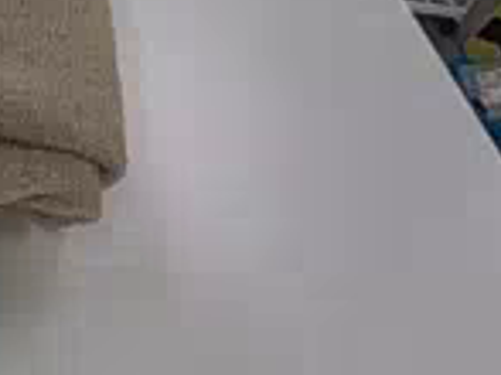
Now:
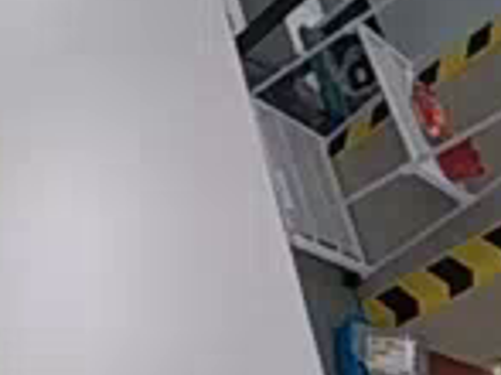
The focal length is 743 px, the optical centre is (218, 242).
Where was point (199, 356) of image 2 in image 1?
[308, 20]
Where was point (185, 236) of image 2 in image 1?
out of view
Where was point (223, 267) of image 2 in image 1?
out of view
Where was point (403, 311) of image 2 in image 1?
out of view
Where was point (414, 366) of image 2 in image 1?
out of view
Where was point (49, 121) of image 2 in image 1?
out of view
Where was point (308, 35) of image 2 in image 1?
out of view
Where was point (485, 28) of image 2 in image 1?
out of view
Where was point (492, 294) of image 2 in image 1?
out of view
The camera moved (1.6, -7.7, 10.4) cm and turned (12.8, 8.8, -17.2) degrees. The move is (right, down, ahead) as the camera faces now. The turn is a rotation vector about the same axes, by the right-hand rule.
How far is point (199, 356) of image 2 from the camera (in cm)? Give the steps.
In image 1: (308, 20)
Lens distortion: small
With the camera's turn undone = (308, 20) rotated by (-12.8, -8.8, 17.2) degrees = (228, 209)
Parallax in y = 209 − 356 = -147 px
Pixels from centre = 209 − 242 = -33 px
Depth = (focal length × move down − pixels from centre × move ahead) / parallax = (743 × (-7.7) − (-33) × 10.4) / (-147) = (-5721.1 − (-343.2)) / (-147) = -5377.9 / (-147) = 36.6 cm
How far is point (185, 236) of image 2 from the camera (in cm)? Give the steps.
In image 1: out of view, so can't triangulate
Estimated depth ≈ 40.8 cm
